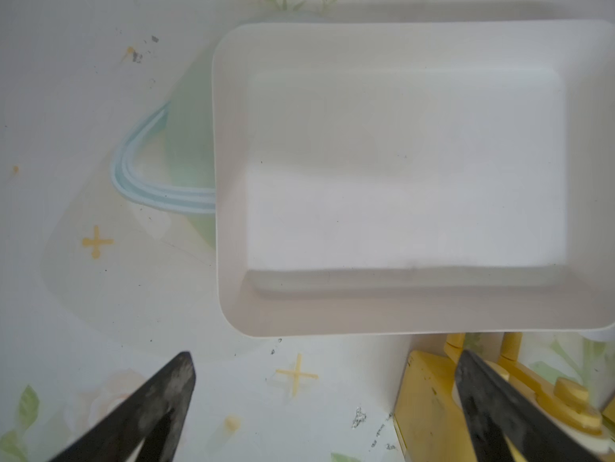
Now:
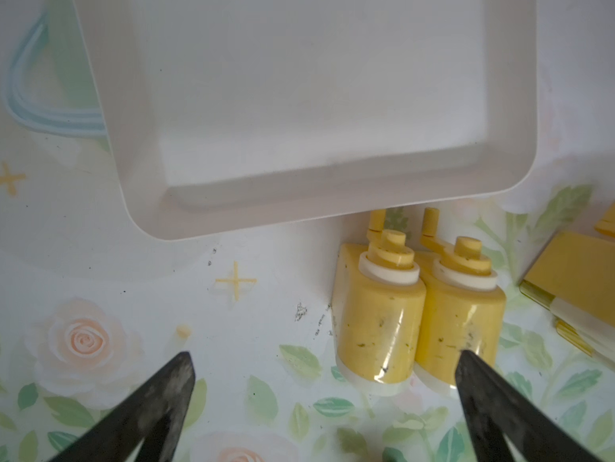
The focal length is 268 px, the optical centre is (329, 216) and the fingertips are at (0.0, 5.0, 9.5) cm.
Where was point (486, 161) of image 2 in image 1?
[568, 286]
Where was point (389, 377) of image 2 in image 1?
out of view
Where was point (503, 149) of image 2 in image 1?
[588, 278]
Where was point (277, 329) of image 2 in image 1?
[331, 434]
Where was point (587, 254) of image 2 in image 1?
out of view
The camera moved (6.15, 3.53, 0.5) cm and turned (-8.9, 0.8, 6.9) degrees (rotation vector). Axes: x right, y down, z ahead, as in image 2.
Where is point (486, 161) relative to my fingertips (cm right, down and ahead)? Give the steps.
In image 1: (568, 286)
Lens distortion: small
Without the rotation = (568, 286) rotated by (8.9, -0.8, -6.9) degrees = (561, 215)
Shift in x = 561 - 486 = 75 px
Pixels from centre = 561 - 329 = 232 px
Depth = (focal length × move right - pixels from centre × move ahead) / shift = (268 × 6.15 - 232 × 0.5) / 75 = (1648.2 - 116) / 75 = 1532.2 / 75 = 20.4 cm
Right of the camera ≈ 12.1 cm
Down from the camera ≈ -3.9 cm
From the fingertips = (right, down, depth) - fingertips = (12.1, -3.9, 20.4) - (0.0, 5.0, 9.5) = (12.1, -8.9, 10.9) cm
Would the fingertips close on that exact spot? no
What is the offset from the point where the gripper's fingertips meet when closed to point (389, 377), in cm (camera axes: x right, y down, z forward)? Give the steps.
In image 1: out of view, so can't triangulate
Depth by eye ≈ 15.0 cm
Right of the camera ≈ 3.4 cm
Down from the camera ≈ 8.4 cm
From the fingertips = (right, down, depth) - fingertips = (3.4, 8.4, 15.0) - (0.0, 5.0, 9.5) = (3.4, 3.4, 5.5) cm
Would the fingertips close on that exact spot? no
